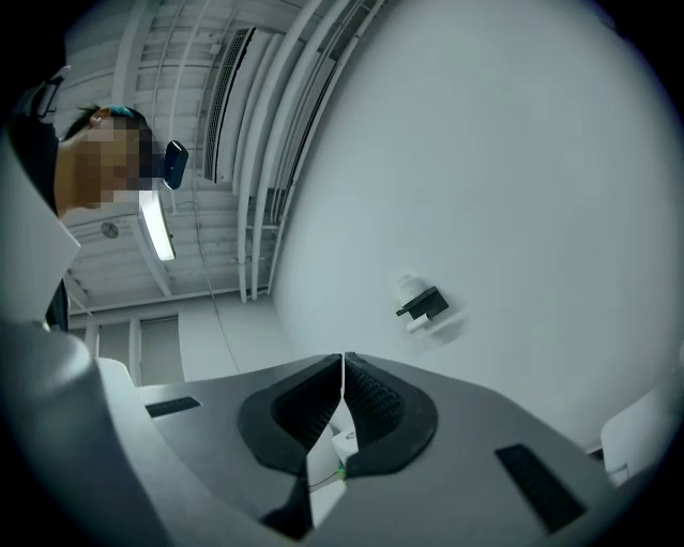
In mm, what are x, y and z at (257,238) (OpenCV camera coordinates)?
(-942, -393, 1666)

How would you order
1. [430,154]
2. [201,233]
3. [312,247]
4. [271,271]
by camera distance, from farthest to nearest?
[271,271]
[201,233]
[312,247]
[430,154]

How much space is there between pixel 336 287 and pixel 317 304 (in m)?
0.37

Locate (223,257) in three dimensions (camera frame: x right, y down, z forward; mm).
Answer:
(-1715, -230, 2033)

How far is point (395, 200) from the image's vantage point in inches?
26.68

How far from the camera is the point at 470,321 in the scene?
1.577ft

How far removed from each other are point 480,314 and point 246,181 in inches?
67.26

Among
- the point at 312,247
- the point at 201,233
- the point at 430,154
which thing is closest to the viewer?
the point at 430,154

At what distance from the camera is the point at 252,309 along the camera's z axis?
2478 millimetres

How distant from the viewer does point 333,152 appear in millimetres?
979

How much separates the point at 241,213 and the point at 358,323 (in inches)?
56.46

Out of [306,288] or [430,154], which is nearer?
[430,154]

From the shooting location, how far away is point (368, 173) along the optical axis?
30.38 inches

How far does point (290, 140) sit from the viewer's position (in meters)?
1.10

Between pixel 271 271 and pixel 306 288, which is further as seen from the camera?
pixel 271 271

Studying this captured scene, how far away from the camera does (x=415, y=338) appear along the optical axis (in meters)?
0.67

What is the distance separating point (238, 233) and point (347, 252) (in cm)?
127.9

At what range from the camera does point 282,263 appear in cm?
207.3

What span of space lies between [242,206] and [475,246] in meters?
1.70

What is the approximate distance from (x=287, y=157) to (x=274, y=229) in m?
0.82

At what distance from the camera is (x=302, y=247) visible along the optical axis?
1.51m

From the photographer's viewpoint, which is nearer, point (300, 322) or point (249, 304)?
point (300, 322)

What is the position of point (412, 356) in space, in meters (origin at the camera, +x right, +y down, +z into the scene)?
(0.336, 0.400, 0.687)
